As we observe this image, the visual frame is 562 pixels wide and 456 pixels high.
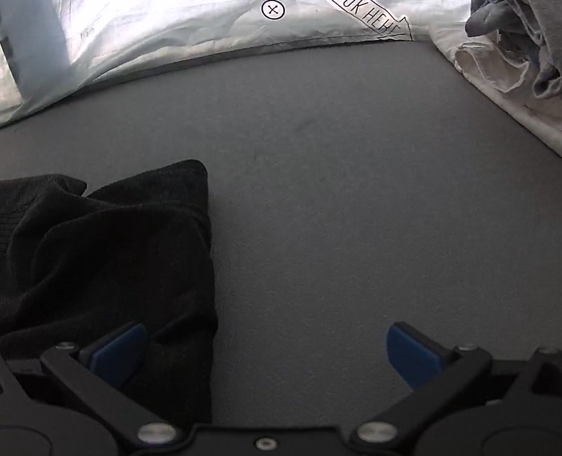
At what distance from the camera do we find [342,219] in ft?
0.710

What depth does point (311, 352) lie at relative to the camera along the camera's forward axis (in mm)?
161

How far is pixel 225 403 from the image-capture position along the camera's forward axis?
0.463 feet

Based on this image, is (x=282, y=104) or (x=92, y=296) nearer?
(x=92, y=296)

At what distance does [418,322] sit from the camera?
0.542ft

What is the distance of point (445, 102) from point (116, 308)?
1.042ft

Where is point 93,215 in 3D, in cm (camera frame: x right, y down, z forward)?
(-8.9, -0.6, 16.4)

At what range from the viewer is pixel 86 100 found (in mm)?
387

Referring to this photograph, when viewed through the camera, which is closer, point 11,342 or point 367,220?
point 11,342

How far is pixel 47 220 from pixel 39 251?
0.69 inches

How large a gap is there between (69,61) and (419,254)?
1.467ft

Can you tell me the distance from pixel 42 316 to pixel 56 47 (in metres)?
0.376

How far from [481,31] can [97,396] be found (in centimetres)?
37.6

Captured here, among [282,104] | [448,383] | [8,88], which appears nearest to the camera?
[448,383]

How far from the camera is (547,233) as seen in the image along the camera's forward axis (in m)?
0.195

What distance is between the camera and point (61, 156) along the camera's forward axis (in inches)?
11.95

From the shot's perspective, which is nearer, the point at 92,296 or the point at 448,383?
the point at 448,383

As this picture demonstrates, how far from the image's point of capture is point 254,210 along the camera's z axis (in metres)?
0.228

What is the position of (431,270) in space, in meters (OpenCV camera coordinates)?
(0.079, 0.022, 0.186)

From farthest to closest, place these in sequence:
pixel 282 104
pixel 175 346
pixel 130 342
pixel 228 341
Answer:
pixel 282 104, pixel 228 341, pixel 175 346, pixel 130 342

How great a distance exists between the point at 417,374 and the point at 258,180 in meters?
0.173

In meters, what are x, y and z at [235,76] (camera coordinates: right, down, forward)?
(-0.048, -0.163, 0.379)

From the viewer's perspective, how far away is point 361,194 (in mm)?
231
